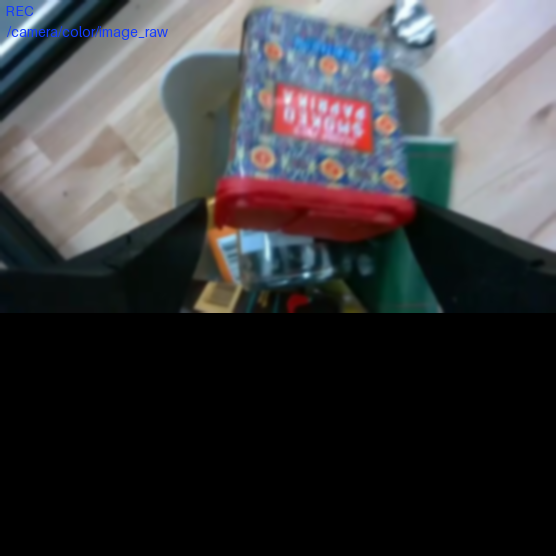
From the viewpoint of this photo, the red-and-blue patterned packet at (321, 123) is 9.2 cm away.
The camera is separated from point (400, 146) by 9.5 cm.
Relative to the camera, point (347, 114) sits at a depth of 9.6 cm.
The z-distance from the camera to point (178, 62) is 13.8 cm.
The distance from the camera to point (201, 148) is 19.4 cm.
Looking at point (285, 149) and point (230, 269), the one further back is point (230, 269).
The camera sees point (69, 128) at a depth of 22.4 cm.
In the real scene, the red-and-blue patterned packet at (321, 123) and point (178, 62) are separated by 8.6 cm, point to point.
